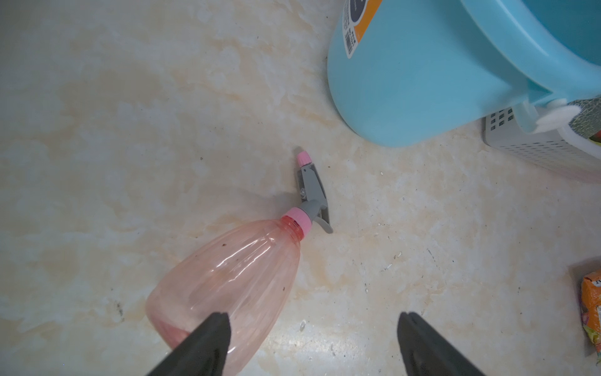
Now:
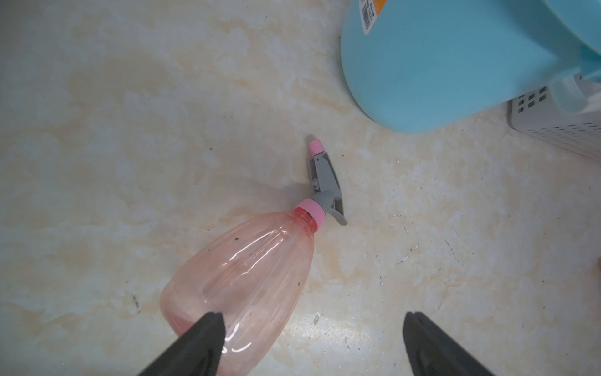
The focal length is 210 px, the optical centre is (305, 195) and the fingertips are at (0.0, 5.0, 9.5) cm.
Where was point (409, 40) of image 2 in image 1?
[386, 64]
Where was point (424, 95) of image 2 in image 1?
[402, 113]
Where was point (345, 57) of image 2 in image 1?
[331, 76]
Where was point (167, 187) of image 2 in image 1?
[156, 195]
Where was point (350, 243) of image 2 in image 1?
[336, 251]
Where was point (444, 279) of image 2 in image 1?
[427, 286]
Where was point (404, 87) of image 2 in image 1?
[384, 105]
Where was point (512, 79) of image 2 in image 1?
[476, 103]
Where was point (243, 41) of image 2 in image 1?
[236, 58]
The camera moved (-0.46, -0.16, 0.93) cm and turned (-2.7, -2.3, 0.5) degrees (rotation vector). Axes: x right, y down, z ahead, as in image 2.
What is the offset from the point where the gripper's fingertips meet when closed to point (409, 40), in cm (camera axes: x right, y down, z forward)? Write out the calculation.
Match in image 1: (386, 64)
Lens distortion: small
Corrected for the turn = (386, 64) rotated by (2.7, 2.3, -0.5) degrees = (397, 47)
Parallax in x = 397 − 409 = -12 px
Pixels from centre = 397 − 305 = 92 px
Depth = (focal length × move right − pixels from centre × move ahead) / parallax = (210 × (-0.46) − 92 × 0.93) / (-12) = (-96.6 − 85.56) / (-12) = -182.16 / (-12) = 15.2 cm
Right of the camera ≈ 7.5 cm
Down from the camera ≈ -10.5 cm
From the fingertips = (right, down, depth) − fingertips = (7.5, -10.5, 15.2) − (0.0, 5.0, 9.5) = (7.5, -15.5, 5.7) cm
If I closed now, would that point be between the fingertips? no
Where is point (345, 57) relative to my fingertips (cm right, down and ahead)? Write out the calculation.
Match in image 1: (331, 76)
Lens distortion: small
Corrected for the turn = (331, 76) rotated by (2.7, 2.3, -0.5) degrees = (339, 62)
Parallax in x = 339 − 345 = -6 px, too small to triangulate
Depth ≈ 22.2 cm
Right of the camera ≈ 4.2 cm
Down from the camera ≈ -13.7 cm
From the fingertips = (right, down, depth) − fingertips = (4.2, -13.7, 22.2) − (0.0, 5.0, 9.5) = (4.2, -18.7, 12.7) cm
If I closed now, would that point be between the fingertips? no
